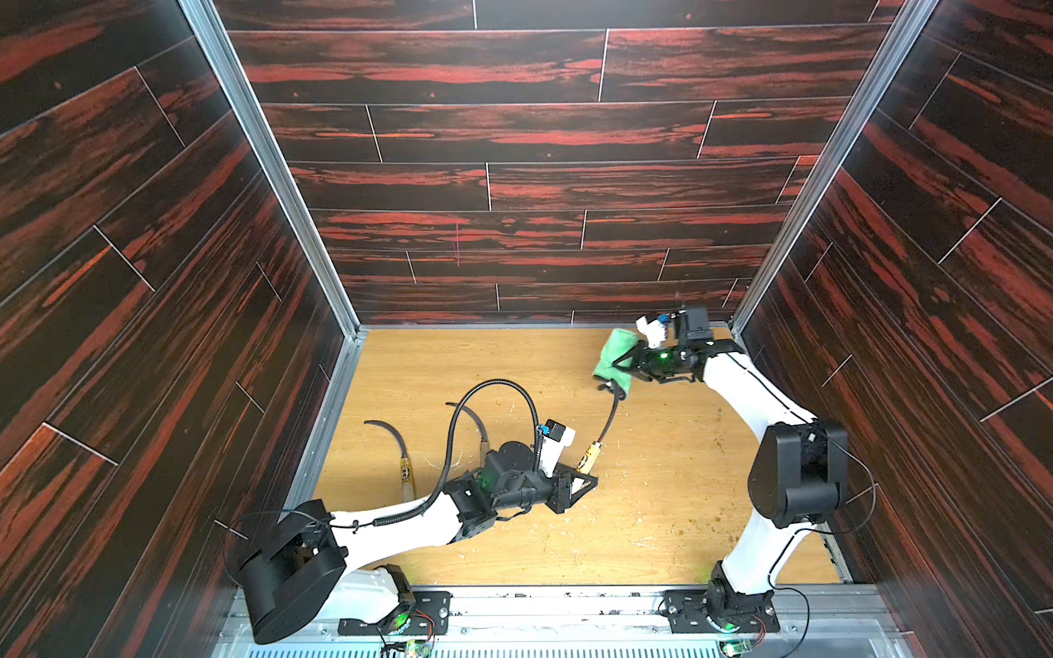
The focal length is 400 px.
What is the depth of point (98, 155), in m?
0.526
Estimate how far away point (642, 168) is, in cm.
88.1
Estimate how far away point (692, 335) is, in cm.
73.2
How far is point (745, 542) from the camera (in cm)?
60.8
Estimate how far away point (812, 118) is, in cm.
80.9
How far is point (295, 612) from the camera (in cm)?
42.0
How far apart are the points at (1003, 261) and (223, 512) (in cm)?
129.7
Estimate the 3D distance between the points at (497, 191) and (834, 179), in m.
0.737
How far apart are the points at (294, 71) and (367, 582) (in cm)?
89.6
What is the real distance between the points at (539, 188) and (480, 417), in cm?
56.5
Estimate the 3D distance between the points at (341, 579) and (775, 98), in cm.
107.0
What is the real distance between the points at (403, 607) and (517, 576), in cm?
23.3
